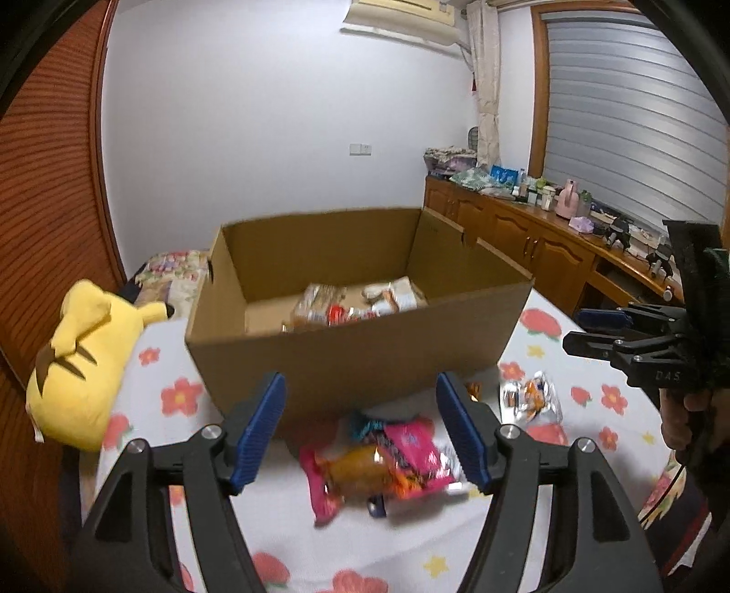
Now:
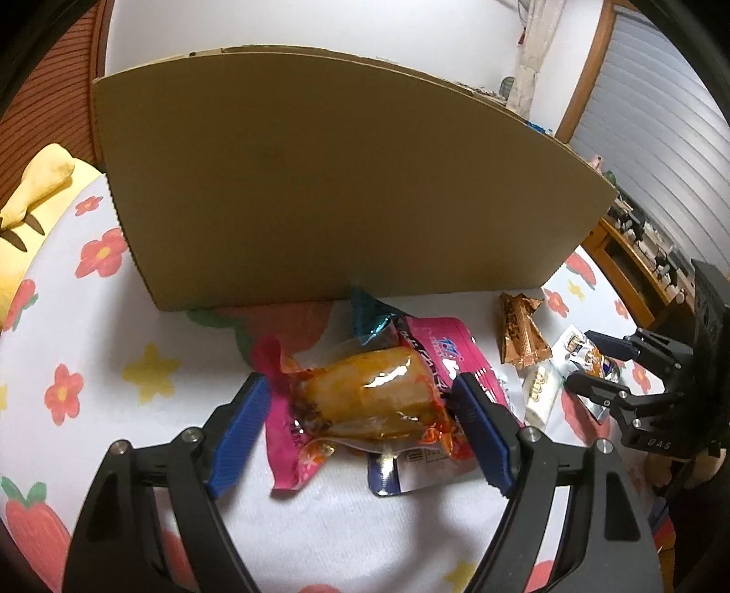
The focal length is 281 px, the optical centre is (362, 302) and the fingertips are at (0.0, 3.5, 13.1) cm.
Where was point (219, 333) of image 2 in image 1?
[276, 443]
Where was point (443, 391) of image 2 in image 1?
[405, 466]
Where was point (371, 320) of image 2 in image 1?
[361, 429]
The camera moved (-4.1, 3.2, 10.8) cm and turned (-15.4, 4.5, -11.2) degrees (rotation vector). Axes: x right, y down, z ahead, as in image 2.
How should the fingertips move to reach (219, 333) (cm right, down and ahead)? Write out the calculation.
Same point in image 1: (276, 443)
Lens distortion: too large to triangulate
Depth ≈ 12.9 cm
Right of the camera ≈ -7.3 cm
Down from the camera ≈ 1.6 cm
From the fingertips = (right, down, depth) − fingertips = (-7.3, 1.6, 12.9) − (0.0, 3.5, 13.1) = (-7.3, -1.9, -0.2) cm
Between the fingers? no
